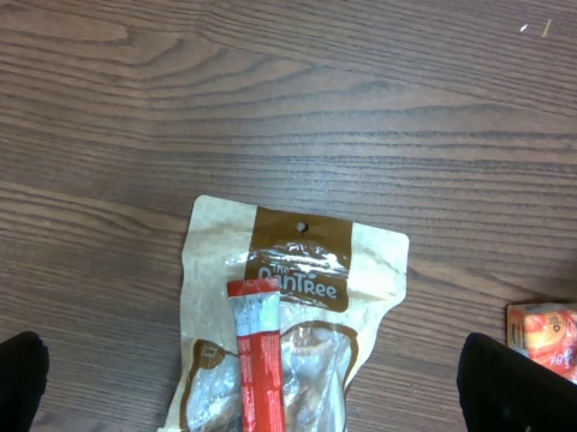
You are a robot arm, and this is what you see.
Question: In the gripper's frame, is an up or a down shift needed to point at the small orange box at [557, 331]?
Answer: down

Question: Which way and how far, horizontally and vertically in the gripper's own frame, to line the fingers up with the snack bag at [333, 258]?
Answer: right by 5.8 cm / down by 7.0 cm

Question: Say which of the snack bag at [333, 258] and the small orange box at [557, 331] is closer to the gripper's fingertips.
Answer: the snack bag

